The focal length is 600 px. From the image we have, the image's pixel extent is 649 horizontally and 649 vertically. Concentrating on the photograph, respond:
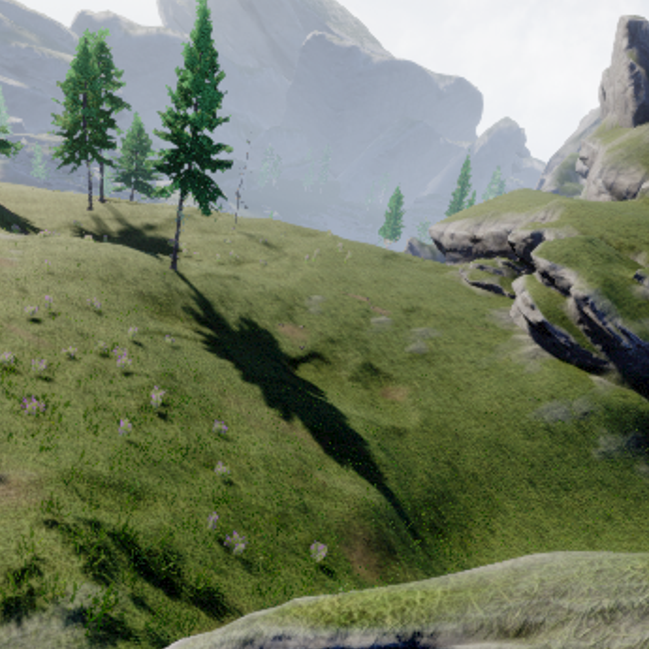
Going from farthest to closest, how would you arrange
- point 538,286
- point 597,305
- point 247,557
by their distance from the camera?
point 538,286
point 597,305
point 247,557

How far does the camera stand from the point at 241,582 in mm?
15714

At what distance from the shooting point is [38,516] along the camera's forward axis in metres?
13.7

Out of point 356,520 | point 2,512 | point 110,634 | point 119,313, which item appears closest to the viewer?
point 110,634

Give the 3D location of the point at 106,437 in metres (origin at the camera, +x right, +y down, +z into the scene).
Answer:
(-7.08, 3.74, 19.58)

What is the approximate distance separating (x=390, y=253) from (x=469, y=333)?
1719cm

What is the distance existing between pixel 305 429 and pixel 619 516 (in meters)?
16.0

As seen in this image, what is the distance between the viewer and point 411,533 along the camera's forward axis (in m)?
23.8

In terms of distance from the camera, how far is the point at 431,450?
98.8 ft

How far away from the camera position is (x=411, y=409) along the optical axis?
108 feet

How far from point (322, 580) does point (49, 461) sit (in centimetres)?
874

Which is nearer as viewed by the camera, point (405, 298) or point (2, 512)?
point (2, 512)

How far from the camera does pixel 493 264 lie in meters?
51.4

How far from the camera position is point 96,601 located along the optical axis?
10885 mm

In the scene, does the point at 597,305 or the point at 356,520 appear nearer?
the point at 356,520

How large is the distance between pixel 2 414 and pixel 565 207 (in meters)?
47.4

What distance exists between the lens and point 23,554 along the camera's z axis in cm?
1251

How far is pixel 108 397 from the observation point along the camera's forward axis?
2310 centimetres

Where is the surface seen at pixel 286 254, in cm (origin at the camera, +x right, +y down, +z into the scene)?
(-306, -555, 5041)

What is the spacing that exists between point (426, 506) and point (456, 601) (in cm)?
2339

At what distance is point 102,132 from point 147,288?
2072 cm

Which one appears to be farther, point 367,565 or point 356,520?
point 356,520

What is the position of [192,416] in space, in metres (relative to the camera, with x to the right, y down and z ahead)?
(-5.36, 3.86, 24.57)
